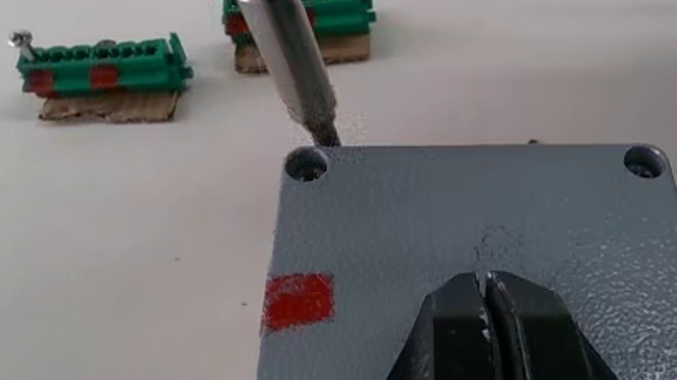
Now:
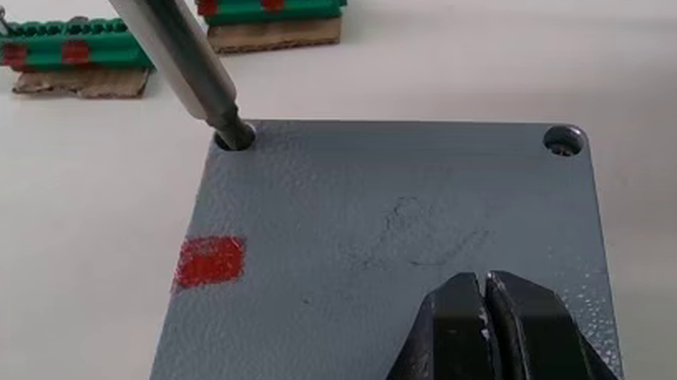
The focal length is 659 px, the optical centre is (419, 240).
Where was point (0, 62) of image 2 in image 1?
[26, 88]
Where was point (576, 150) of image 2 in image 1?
[656, 170]
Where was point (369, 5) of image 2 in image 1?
[397, 19]
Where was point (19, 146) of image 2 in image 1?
[49, 175]
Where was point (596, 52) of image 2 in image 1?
[628, 61]
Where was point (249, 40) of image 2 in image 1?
hidden
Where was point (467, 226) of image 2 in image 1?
[560, 251]
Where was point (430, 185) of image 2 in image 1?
[512, 208]
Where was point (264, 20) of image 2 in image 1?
hidden
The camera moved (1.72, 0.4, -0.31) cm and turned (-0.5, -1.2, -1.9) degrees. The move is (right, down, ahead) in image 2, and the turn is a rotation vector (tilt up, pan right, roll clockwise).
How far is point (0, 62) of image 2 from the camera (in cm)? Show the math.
In image 1: (26, 88)
Lens distortion: small
Without the rotation = (26, 88) rotated by (0.5, 1.2, 1.9) degrees = (49, 71)
Shift in x = 49 - 0 = 49 px
Pixels from centre = 49 - 419 = -370 px
Depth = (focal length · move right - pixels from centre · move ahead) / shift = (659 · 1.72 - (-370) · (-0.31)) / 49 = (1133.48 - 114.7) / 49 = 1018.78 / 49 = 20.8 cm
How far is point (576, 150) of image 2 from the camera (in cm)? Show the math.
In image 1: (656, 170)
Lens distortion: small
Without the rotation = (656, 170) rotated by (0.5, 1.2, 1.9) degrees = (674, 172)
Shift in x = 674 - 576 = 98 px
Pixels from centre = 674 - 419 = 255 px
Depth = (focal length · move right - pixels from centre · move ahead) / shift = (659 · 1.72 - 255 · (-0.31)) / 98 = (1133.48 - (-79.05)) / 98 = 1212.53 / 98 = 12.4 cm
